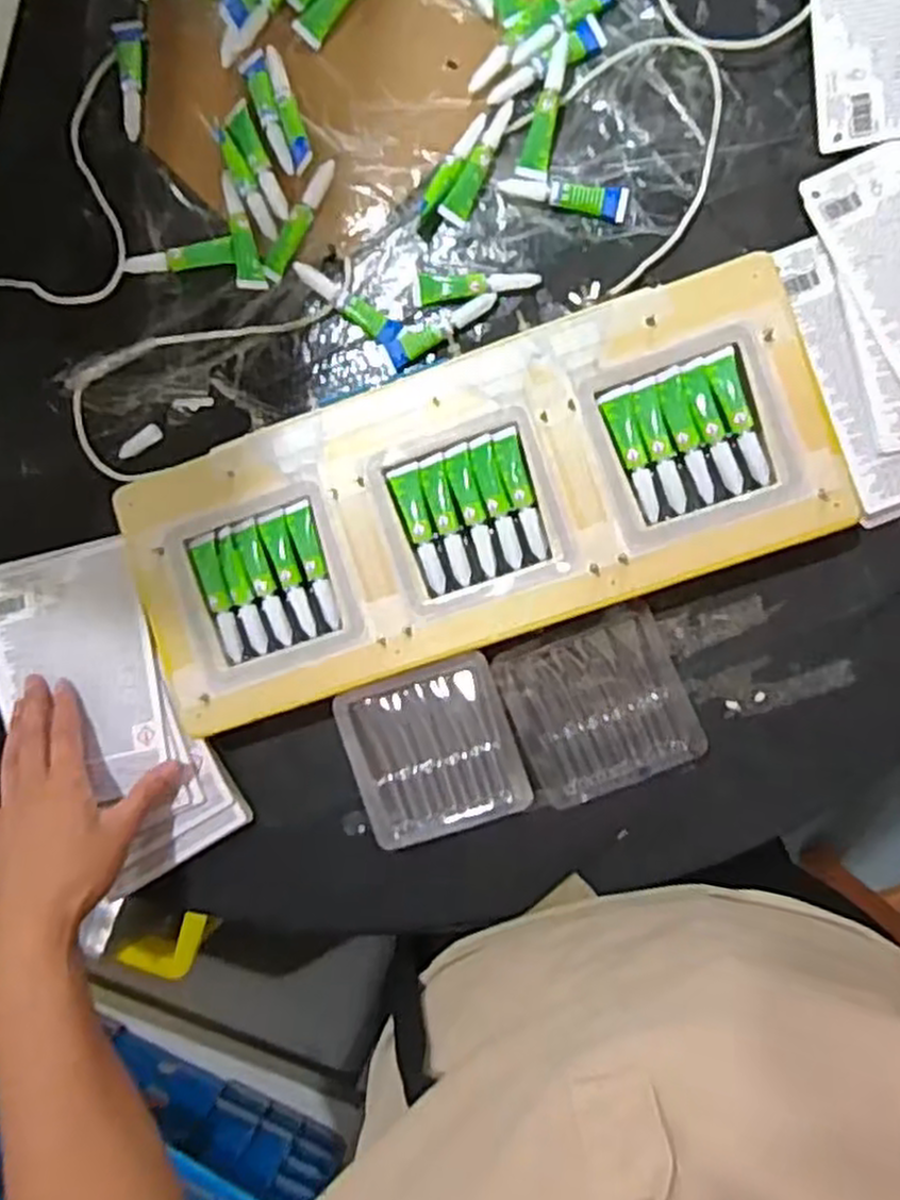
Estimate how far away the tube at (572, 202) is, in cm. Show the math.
Edges: (497, 188), (628, 207)
Actual size ≈ 8.3 cm
Size in the image = √((628 − 497)² + (207 − 188)²) = 132 px
Focal length ≈ 820 px
Distance = focal length × actual size / size in the image = 820 × 8.3 / 132 = 51.6 cm
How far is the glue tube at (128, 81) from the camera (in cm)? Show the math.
Edges: (124, 21), (138, 141)
Actual size ≈ 8.2 cm
Size in the image = √((138 − 124)² + (141 − 21)²) = 121 px
Distance = focal length × actual size / size in the image = 820 × 8.2 / 121 = 55.6 cm
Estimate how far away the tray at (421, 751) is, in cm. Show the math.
Edges: (407, 673), (460, 831)
Actual size ≈ 10.7 cm
Size in the image = √((460 − 407)² + (831 − 673)²) = 167 px
Distance = focal length × actual size / size in the image = 820 × 10.7 / 167 = 52.5 cm
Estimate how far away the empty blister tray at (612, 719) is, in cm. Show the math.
Edges: (515, 735), (678, 673)
Actual size ≈ 10.9 cm
Size in the image = √((678 − 515)² + (735 − 673)²) = 174 px
Distance = focal length × actual size / size in the image = 820 × 10.9 / 174 = 51.4 cm
